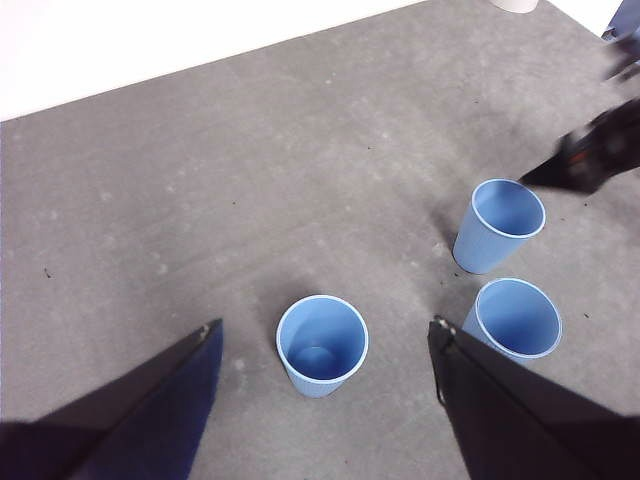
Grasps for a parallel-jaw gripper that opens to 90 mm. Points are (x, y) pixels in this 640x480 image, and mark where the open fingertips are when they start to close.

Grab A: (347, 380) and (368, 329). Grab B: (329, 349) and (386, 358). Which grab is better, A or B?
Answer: B

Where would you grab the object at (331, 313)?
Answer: [[321, 366], [354, 405]]

